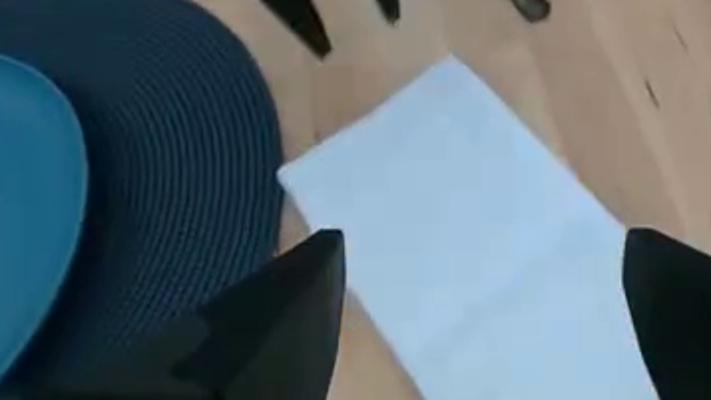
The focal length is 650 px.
Question: Tell me how far it is between the surface at 0,16 and the surface at 532,347.
A: 65.3 cm B: 42.1 cm
Answer: B

Question: What's the z-distance of the surface at 447,138 from the camera?
A: 22.0 cm B: 35.0 cm
Answer: B

Question: Give the depth of the surface at 532,347 relative to the camera.
A: 14.5 cm B: 3.5 cm C: 7.1 cm D: 29.5 cm
Answer: D

Question: Find the difference in distance from the camera, the surface at 0,16 versus the surface at 680,12.
A: 11.6 cm B: 6.0 cm
Answer: A

Question: Taking the surface at 261,357 as the reference, how far behind it is the surface at 552,205 in depth?
A: 11.6 cm B: 119.2 cm C: 25.2 cm D: 54.8 cm
Answer: C

Question: Given 80 cm, is the surface at 287,221 nearer the camera than that?
A: Yes B: No
Answer: A

Question: Give the 3D distance separating the surface at 447,138 and the surface at 261,357.
A: 64.2 cm B: 141.2 cm C: 13.3 cm D: 29.2 cm
Answer: D

